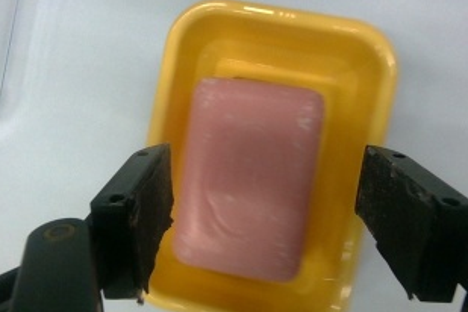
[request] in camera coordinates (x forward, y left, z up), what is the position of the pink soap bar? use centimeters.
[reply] (12.5, -0.9, 1.3)
